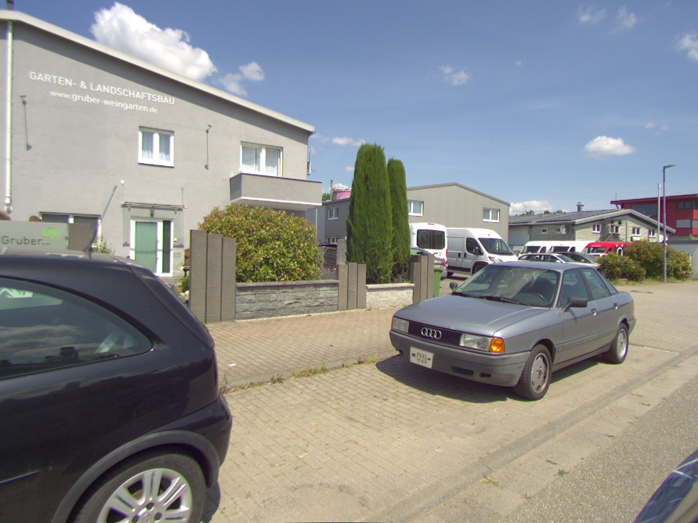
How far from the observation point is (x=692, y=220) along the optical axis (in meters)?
70.8

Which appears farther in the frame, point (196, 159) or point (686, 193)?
point (686, 193)

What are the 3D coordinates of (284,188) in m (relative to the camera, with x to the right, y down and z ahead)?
(-2.46, -2.65, 16.32)

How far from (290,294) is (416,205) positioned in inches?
1218

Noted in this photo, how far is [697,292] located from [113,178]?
23.1m

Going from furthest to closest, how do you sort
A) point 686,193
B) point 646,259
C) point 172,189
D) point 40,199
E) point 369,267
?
1. point 686,193
2. point 646,259
3. point 172,189
4. point 40,199
5. point 369,267

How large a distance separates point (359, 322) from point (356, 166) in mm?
5048

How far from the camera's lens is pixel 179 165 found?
1580 centimetres

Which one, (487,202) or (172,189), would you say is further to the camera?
(487,202)

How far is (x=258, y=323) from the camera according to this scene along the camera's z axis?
749 cm

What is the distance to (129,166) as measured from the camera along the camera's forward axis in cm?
1496

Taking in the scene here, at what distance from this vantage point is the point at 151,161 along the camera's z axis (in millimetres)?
15417

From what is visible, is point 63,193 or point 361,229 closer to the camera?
point 361,229

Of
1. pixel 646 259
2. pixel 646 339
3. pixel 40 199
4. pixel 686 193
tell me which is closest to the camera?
pixel 646 339

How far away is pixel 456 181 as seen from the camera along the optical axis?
40350mm

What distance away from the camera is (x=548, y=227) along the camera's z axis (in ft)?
156

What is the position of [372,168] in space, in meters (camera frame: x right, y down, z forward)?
(0.57, -2.18, 10.52)

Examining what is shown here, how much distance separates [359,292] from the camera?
979 cm

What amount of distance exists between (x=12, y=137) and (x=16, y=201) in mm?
1941

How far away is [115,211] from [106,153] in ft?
6.27

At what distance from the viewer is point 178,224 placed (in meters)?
15.8

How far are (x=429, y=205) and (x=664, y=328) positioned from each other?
30232 millimetres

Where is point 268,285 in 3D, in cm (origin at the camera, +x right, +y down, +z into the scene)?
(-153, 45, 823)
